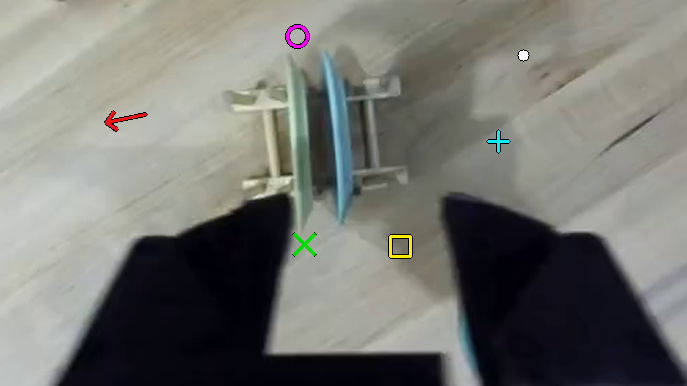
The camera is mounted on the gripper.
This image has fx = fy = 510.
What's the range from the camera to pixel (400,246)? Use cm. 39.9
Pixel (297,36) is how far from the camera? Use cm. 38.4
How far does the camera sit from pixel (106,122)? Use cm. 40.3
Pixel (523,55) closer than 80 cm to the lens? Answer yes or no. yes
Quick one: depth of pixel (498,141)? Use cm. 38.4
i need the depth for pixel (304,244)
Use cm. 40.4
